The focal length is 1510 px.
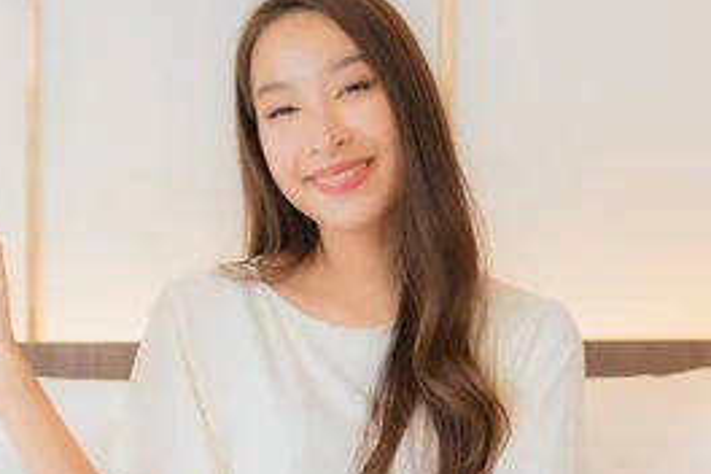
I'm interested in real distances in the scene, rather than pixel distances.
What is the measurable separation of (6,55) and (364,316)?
61 cm

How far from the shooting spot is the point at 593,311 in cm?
196

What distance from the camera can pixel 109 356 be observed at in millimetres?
1807

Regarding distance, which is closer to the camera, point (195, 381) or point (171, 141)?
point (195, 381)

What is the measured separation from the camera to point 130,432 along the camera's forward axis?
156 cm

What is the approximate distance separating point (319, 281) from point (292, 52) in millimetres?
270

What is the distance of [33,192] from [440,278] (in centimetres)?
59

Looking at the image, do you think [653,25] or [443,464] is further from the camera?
[653,25]

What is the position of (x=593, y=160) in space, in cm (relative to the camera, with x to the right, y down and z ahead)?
(30, -10, 197)

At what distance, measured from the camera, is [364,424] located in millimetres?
1553

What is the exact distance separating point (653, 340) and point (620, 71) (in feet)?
1.14

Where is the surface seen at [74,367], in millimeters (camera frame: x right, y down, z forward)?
(-337, 156, 1794)

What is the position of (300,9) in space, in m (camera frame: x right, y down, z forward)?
(-0.06, -0.23, 1.58)

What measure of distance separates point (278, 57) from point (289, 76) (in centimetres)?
2

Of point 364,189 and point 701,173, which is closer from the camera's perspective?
point 364,189

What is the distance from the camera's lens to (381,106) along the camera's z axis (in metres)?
1.55

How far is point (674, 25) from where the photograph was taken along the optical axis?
199 centimetres

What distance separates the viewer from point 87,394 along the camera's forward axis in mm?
1660

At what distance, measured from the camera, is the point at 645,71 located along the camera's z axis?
1987mm

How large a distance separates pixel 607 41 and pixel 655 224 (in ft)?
0.79

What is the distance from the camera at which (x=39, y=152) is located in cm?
190
